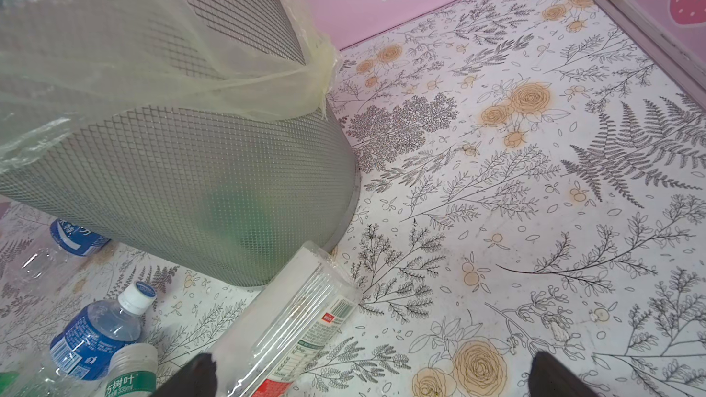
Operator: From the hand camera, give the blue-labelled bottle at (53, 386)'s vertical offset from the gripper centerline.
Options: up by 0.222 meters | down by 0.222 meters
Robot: down by 0.222 meters
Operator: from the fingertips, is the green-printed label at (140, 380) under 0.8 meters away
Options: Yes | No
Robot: Yes
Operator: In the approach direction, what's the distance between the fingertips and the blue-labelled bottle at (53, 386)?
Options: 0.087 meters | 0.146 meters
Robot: 0.146 meters
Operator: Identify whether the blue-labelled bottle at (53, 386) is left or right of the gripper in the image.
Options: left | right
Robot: left
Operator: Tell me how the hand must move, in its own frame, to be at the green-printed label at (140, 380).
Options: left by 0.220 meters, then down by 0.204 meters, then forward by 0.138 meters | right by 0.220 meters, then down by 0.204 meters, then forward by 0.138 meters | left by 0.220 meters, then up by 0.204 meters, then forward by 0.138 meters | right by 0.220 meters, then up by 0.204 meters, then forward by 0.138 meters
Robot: left by 0.220 meters, then down by 0.204 meters, then forward by 0.138 meters
